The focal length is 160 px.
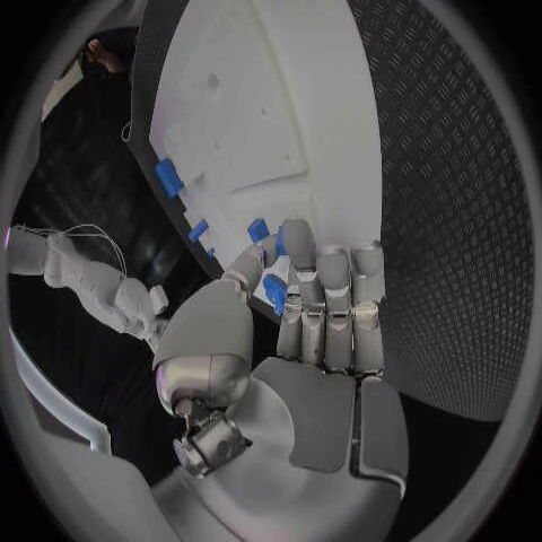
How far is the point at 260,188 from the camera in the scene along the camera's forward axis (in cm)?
14.2

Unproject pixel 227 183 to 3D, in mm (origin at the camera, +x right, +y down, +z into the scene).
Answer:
(-51, -78, 157)

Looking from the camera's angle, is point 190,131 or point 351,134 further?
point 190,131

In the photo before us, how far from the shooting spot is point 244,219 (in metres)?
0.185

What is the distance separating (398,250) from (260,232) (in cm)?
12.5

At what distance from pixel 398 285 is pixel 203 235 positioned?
337mm

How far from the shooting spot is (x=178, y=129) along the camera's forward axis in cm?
13.8

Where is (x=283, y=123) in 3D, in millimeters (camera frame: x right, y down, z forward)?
(7, -76, 82)

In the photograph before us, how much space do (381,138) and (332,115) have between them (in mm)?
30

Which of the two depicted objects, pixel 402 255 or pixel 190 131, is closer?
pixel 402 255

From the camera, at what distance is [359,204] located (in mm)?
93

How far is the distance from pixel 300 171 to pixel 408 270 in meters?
0.106

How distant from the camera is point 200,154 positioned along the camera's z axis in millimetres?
158

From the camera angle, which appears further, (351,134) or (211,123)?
(211,123)

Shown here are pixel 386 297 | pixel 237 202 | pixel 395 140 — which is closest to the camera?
pixel 395 140

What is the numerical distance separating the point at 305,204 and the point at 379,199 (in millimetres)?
55

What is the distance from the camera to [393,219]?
86 mm

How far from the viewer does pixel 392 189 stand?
2.97 inches

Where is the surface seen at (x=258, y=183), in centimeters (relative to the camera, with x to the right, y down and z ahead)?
(-1.5, -6.8, 14.0)

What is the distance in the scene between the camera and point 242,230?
207mm

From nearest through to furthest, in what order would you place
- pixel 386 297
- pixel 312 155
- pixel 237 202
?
pixel 312 155
pixel 386 297
pixel 237 202

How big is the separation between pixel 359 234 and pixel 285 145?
0.076 meters

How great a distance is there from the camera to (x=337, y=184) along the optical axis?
3.74 inches
